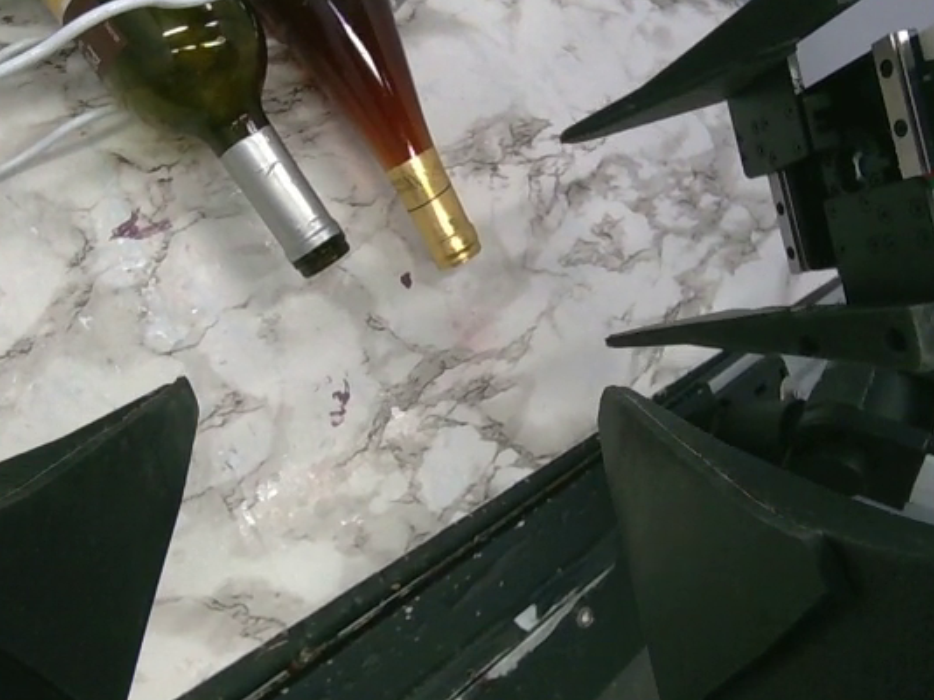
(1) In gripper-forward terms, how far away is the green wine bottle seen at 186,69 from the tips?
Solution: 7.1 in
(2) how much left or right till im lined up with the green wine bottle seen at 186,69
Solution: 3.7 in to the left
